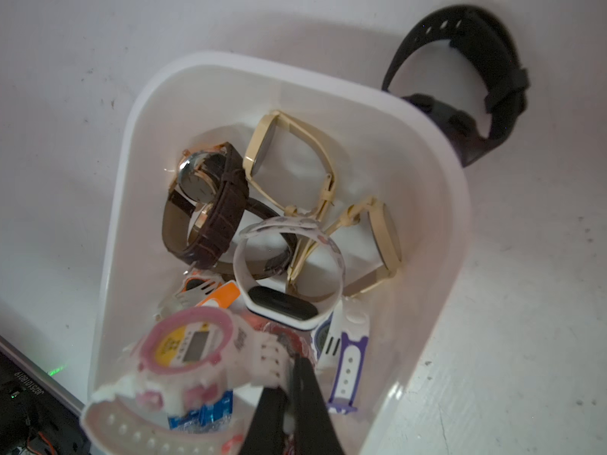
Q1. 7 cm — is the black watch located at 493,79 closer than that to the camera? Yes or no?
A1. no

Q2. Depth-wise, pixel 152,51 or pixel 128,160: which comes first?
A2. pixel 128,160

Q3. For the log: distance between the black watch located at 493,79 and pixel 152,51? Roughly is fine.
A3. 23 cm

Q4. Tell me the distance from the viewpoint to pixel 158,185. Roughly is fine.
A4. 17 cm

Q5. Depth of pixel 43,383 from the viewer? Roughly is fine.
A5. 28 cm

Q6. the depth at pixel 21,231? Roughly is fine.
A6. 26 cm

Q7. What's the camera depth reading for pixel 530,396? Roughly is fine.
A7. 16 cm

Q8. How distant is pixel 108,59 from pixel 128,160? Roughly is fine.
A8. 13 cm

